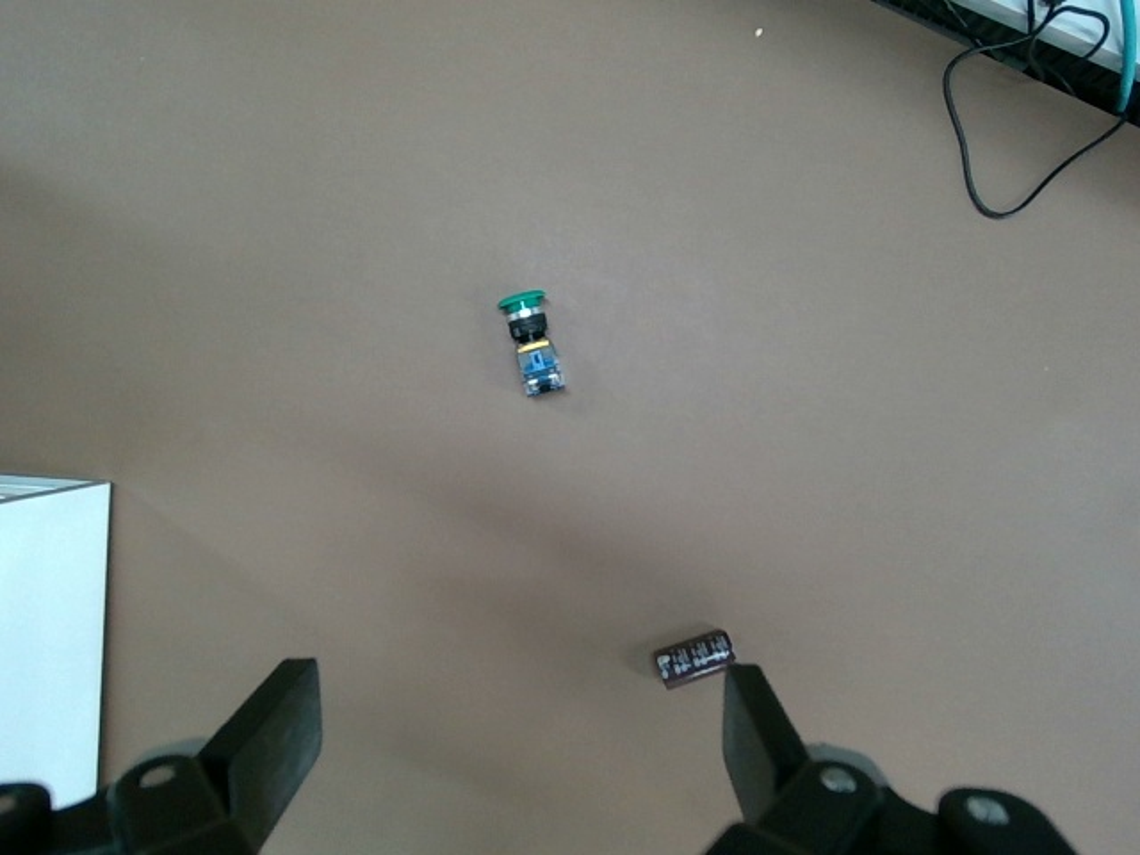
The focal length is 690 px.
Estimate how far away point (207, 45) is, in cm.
54.4
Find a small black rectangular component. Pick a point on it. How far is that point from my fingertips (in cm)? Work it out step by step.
Where the fingertips would meet: at (529, 681), depth ≈ 16.4 cm
Small black rectangular component: at (706, 654), depth ≈ 54.9 cm
Ahead = object depth − fingertip depth = 54.9 − 16.4 = 38.5 cm
Right of the fingertips ≈ 11.6 cm
Down from the fingertips ≈ 11.9 cm
Distance = √(ahead² + right² + down²) = √(38.5² + 11.6² + 11.9²) = 41.9 cm
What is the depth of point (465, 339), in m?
0.56
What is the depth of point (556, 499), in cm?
56.4
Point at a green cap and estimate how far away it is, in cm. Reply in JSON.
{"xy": [521, 301], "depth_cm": 52.8}
